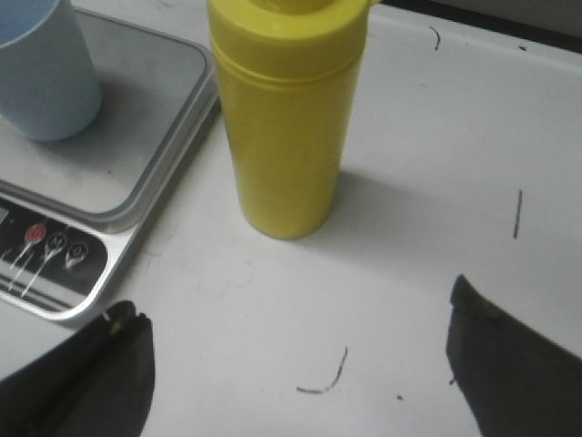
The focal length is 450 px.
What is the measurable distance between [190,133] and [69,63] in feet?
0.279

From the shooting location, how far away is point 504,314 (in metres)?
0.100

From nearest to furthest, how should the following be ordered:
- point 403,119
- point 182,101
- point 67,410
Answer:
point 67,410 < point 182,101 < point 403,119

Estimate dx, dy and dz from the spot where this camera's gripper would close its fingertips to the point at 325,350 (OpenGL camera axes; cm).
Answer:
(1.9, -5.1, -14.7)

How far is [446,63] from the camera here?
37.2 cm

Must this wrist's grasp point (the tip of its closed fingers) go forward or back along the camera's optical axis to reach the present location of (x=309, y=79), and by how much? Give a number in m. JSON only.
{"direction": "forward", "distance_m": 0.050}

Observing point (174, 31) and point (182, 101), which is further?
point (174, 31)

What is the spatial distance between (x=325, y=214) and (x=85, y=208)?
0.480 ft

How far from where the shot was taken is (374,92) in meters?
0.356

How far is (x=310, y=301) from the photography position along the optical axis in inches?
10.90

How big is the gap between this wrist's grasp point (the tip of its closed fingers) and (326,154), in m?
0.121

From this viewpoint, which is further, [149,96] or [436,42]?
[436,42]

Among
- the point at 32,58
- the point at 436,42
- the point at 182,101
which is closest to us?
the point at 32,58

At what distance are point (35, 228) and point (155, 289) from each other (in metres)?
0.080

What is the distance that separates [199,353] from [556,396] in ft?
0.716

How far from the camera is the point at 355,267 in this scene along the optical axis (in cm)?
28.8

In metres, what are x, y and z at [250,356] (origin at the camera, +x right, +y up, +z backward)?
(-0.022, -0.086, -0.261)

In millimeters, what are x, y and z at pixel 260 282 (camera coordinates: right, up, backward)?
(-18, -47, -282)

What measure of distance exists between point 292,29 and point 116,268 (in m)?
0.180

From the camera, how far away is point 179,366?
258 mm

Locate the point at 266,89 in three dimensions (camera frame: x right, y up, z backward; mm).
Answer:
(-8, 45, -171)

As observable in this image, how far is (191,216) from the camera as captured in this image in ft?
0.988

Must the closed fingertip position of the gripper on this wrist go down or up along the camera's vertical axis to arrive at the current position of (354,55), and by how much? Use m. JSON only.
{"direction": "up", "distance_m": 0.089}

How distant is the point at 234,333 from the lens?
0.267 m

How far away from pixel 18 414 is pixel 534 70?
41.2cm

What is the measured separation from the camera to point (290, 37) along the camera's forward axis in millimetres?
151

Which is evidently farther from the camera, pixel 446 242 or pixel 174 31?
pixel 174 31
